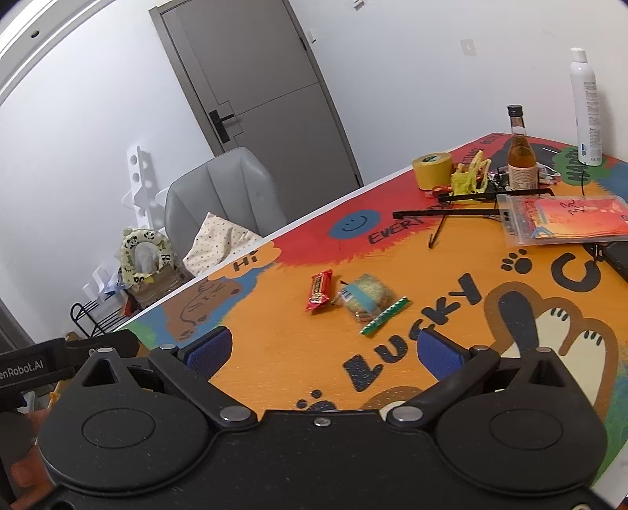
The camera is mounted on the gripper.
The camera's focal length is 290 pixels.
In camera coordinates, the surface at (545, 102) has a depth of 48.2 centimeters.
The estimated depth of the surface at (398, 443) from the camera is 4.8 centimeters.
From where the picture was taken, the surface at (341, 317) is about 33.6 centimeters away.
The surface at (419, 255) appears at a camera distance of 37.2 centimeters.
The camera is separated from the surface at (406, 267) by 36.2 centimeters.
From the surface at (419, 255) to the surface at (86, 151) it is 210.0 centimeters.
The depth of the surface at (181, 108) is 152.5 centimeters.
